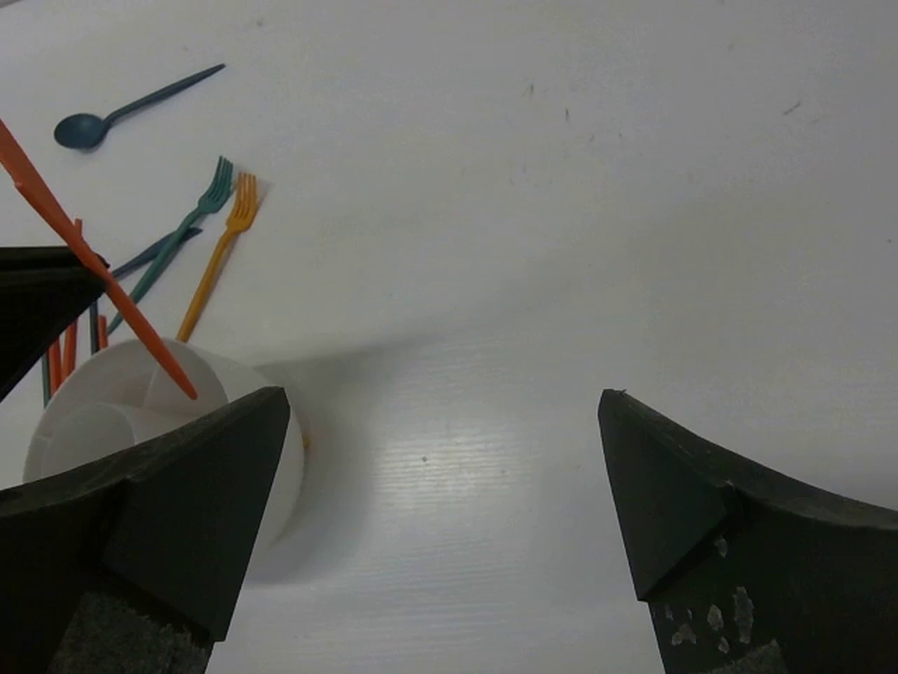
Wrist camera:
Question: Moving the teal fork at (x=216, y=195) away from the photo's centre by pushing: which side is the pusher on, left or right?
Answer: right

Question: From the camera's view, which side of the gripper is the thin orange plastic chopstick at (x=32, y=188) not on, left or right?
Answer: right

Question: If you kept only the pixel columns with index below width / 2, would the thin orange plastic chopstick at (x=32, y=188) still be visible?
Answer: yes

